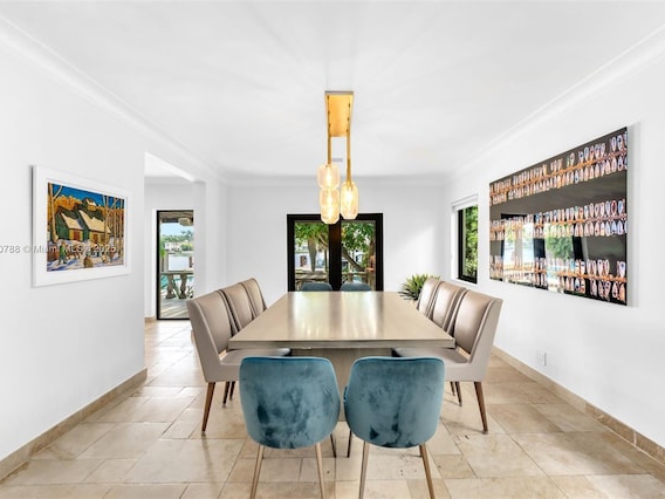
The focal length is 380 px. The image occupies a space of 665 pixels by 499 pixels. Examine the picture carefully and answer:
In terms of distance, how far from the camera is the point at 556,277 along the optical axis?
3.05 m

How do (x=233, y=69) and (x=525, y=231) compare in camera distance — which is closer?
(x=233, y=69)

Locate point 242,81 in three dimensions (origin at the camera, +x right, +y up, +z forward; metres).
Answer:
(-0.61, 1.15, 2.63)

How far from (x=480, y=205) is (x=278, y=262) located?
3.28m

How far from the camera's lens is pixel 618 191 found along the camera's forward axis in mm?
2413

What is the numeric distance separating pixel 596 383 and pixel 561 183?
1512 mm

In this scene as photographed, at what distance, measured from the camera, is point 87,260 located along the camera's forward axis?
276 cm

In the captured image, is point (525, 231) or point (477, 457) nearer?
point (477, 457)

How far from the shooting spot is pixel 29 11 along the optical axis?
1919 millimetres

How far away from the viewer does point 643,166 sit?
7.42 ft

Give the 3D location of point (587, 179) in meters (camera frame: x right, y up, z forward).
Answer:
(1.83, 0.50, 2.70)

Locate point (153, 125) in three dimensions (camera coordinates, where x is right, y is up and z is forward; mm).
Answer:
(-1655, 1147, 3581)

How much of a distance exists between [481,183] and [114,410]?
14.5ft

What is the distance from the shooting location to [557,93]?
9.20 ft

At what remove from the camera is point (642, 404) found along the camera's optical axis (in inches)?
88.1

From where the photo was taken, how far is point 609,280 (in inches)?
97.6

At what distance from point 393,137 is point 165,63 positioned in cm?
227

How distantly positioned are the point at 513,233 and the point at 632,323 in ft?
5.24

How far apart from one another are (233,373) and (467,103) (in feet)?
8.78

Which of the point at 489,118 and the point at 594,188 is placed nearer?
the point at 594,188

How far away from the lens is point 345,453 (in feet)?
7.47

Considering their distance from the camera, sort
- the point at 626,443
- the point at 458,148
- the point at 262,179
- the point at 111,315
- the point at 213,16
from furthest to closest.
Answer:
the point at 262,179 > the point at 458,148 > the point at 111,315 > the point at 626,443 > the point at 213,16

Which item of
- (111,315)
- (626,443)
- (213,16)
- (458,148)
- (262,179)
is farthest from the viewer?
(262,179)
